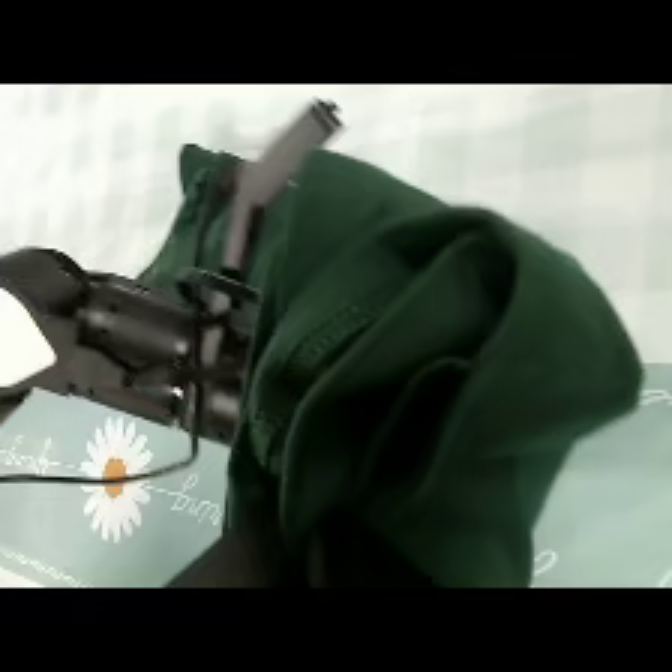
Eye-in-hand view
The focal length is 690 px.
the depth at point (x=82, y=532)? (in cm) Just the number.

69.0

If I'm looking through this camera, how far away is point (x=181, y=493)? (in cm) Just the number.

59.9

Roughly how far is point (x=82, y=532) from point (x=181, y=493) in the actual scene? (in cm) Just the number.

15.6

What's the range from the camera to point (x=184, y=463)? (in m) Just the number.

0.600

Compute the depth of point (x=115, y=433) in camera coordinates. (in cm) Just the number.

67.2

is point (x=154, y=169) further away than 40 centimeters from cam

Yes

